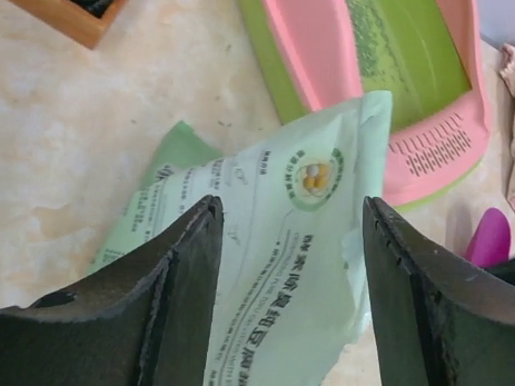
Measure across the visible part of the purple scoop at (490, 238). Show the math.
Real size: about 5.4 cm
Edges: (475, 231), (510, 248)
Apparent size = sqrt((510 - 475)^2 + (248 - 231)^2) = 39 px
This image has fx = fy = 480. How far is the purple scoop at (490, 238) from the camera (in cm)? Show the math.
Distance from the camera = focal length * real size / apparent size = 480 * 5.4 / 39 = 66.5 cm
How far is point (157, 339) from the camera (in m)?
0.076
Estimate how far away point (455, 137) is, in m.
0.569
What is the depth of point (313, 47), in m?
0.465
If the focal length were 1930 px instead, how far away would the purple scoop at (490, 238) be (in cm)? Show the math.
Distance from the camera = focal length * real size / apparent size = 1930 * 5.4 / 39 = 267.2 cm
